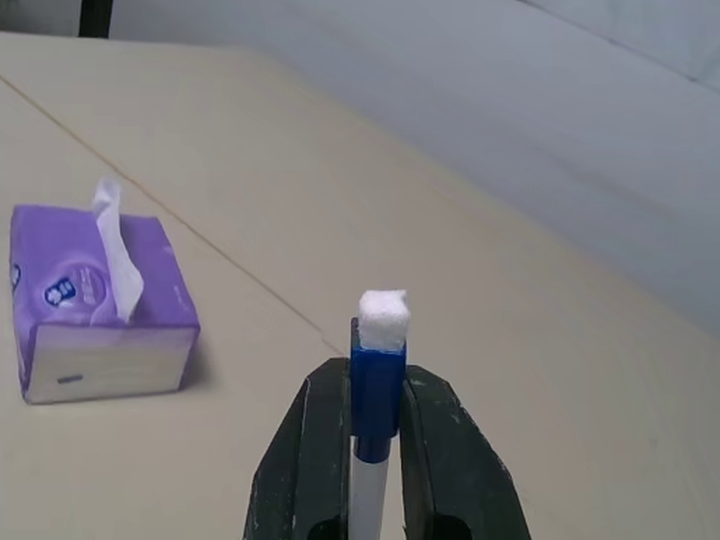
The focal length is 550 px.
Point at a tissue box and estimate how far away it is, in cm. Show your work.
Location: (77, 350)
Opposite edges: (14, 305), (188, 292)
Span in the image = sqrt((188 - 14)**2 + (305 - 292)**2) = 174 px
Physical span ~ 10.0 cm
Depth = focal length * physical span / span in the image = 550 * 10.0 / 174 = 31.6 cm
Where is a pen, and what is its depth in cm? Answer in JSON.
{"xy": [379, 335], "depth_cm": 12.0}
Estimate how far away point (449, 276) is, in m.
0.680
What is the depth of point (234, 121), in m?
0.806
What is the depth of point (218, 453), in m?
0.345
